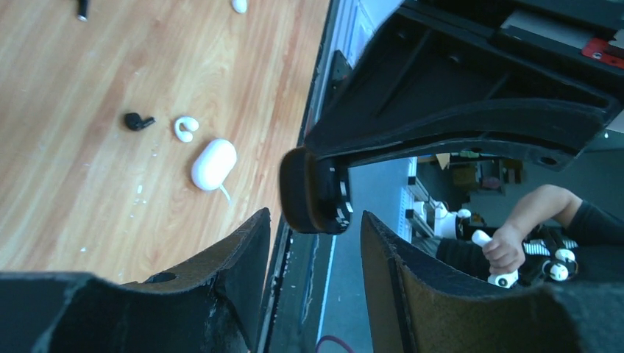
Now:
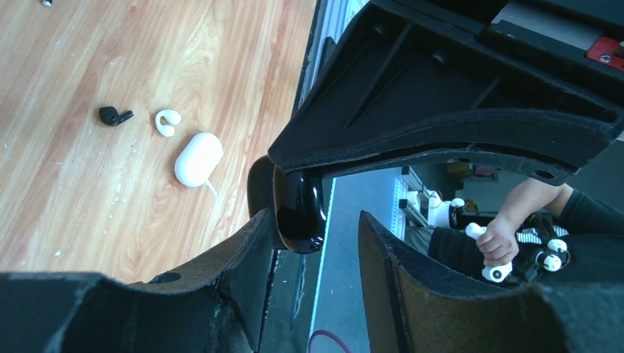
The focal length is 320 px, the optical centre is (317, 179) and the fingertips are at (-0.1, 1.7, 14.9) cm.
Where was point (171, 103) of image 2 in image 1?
[189, 110]
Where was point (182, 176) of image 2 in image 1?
[198, 180]
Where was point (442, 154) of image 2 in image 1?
[457, 144]
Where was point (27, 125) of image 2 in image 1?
[60, 129]
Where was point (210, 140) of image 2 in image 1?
[225, 146]
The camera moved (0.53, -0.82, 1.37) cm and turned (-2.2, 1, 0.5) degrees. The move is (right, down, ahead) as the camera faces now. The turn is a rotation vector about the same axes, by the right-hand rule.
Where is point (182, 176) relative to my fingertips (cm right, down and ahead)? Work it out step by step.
In image 1: (198, 180)
Lens distortion: small
Corrected for the turn = (198, 180) rotated by (2.2, -1, -0.5) degrees = (191, 169)
Shift in x = 191 − 182 = 9 px, too small to triangulate
Depth ≈ 33.4 cm
Right of the camera = (x − centre x) × depth ÷ focal length = (182 − 317) × 33.4 ÷ 320 = -14.1 cm
Down from the camera = (y − centre y) × depth ÷ focal length = (176 − 179) × 33.4 ÷ 320 = -0.3 cm
Offset = (right, down, depth) − fingertips = (-14.1, -0.3, 33.4) − (-0.1, 1.7, 14.9) = (-14.0, -2.0, 18.5) cm
Would closing now pinch that exact spot? no
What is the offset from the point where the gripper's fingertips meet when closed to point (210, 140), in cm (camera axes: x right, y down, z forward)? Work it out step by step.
In image 1: (225, 146)
Lens distortion: small
Corrected for the turn = (225, 146) rotated by (2.2, -1, -0.5) degrees = (218, 134)
Shift in x = 218 − 210 = 8 px, too small to triangulate
Depth ≈ 35.8 cm
Right of the camera = (x − centre x) × depth ÷ focal length = (210 − 317) × 35.8 ÷ 320 = -12.0 cm
Down from the camera = (y − centre y) × depth ÷ focal length = (140 − 179) × 35.8 ÷ 320 = -4.4 cm
Offset = (right, down, depth) − fingertips = (-12.0, -4.4, 35.8) − (-0.1, 1.7, 14.9) = (-11.9, -6.1, 20.9) cm
Would closing now pinch that exact spot? no
